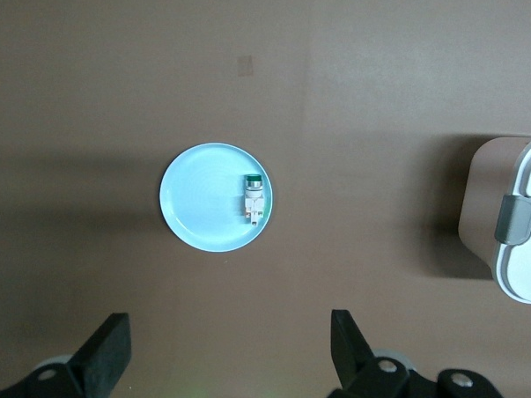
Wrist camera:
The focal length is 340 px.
For this image, determine the depth of the light blue plate at (202, 184). [metres]

0.570 meters

Could you tell me how far to the left or right the light blue plate at (202, 184) is from the fingers? [metres]

left: 0.075 meters

Which way, up or down in the wrist camera picture, should the jaws move so they point straight at the light blue plate at (202, 184)?

up

